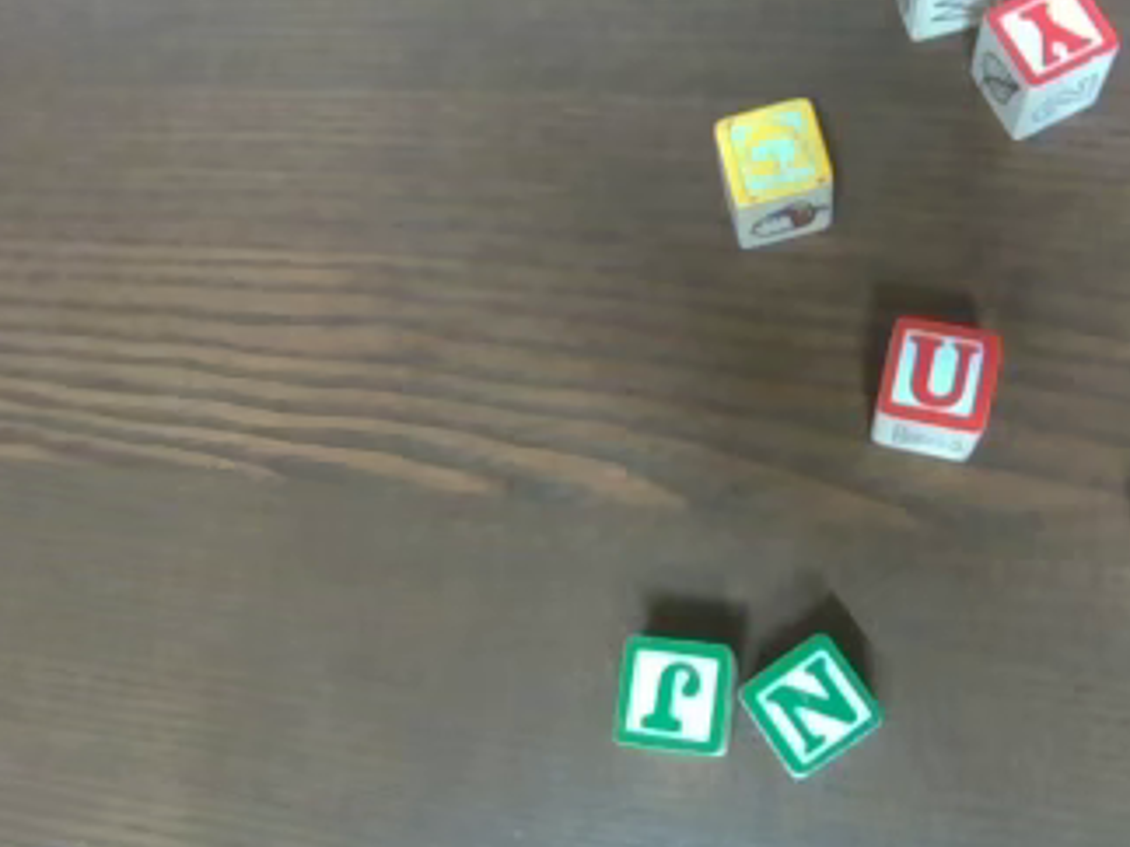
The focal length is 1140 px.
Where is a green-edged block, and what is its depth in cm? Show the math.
Pixel: (809, 705)
Endpoints: (778, 659), (842, 751)
Span in pixels = sqrt((842 - 778)^2 + (751 - 659)^2) = 112 px
Real span: about 3.0 cm
Distance = focal length * real span / span in pixels = 1140 * 3.0 / 112 = 30.5 cm
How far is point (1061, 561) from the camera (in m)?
0.336
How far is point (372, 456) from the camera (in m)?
0.375
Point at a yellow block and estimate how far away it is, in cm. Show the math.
Pixel: (771, 138)
Endpoints: (726, 165), (821, 140)
Span in pixels = sqrt((821 - 726)^2 + (165 - 140)^2) = 98 px
Real span: about 2.9 cm
Distance = focal length * real span / span in pixels = 1140 * 2.9 / 98 = 33.7 cm
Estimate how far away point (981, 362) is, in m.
0.320
